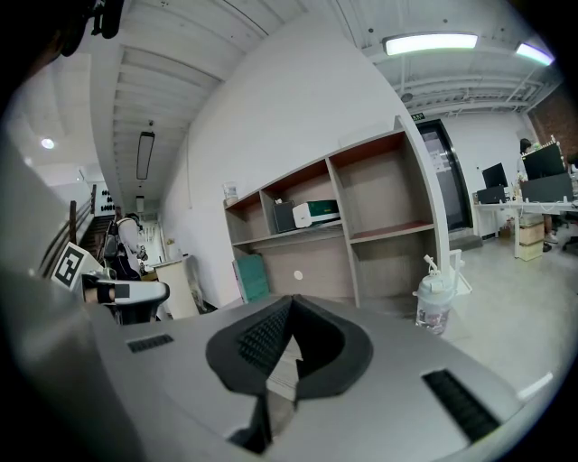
Input: Check which of the spot at pixel (191, 243) and the spot at pixel (247, 205) is farther from the camera.
Output: spot at pixel (191, 243)
Input: Find the depth of the spot at pixel (181, 210). [centimetres]
Output: 169
Input: What depth would a depth sensor at the camera report for the spot at pixel (273, 188) (centimetres)?
Output: 59
Input: Work out how far the spot at pixel (191, 243) is from the spot at pixel (247, 205). [centimetres]
Output: 130
Input: what is distance of the spot at pixel (408, 166) to the camera
[centimetres]
Output: 34
Input: How far off is the spot at pixel (207, 183) from whoever took this picture (centimetres)?
Output: 113
Input: Find the distance between the spot at pixel (225, 258) and the camera. [centimetres]
Output: 107
